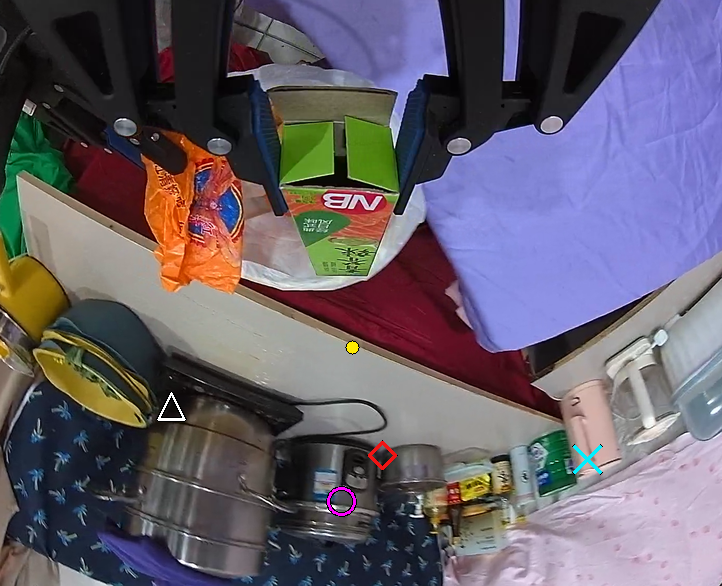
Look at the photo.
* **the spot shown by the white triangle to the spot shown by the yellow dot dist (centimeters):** 36.0
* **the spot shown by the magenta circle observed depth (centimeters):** 60.2
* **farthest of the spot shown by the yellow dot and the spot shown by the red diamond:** spot shown by the red diamond
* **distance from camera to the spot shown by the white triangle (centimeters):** 49.0
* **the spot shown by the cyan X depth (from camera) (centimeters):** 54.6
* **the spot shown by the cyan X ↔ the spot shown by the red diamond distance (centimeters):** 55.3
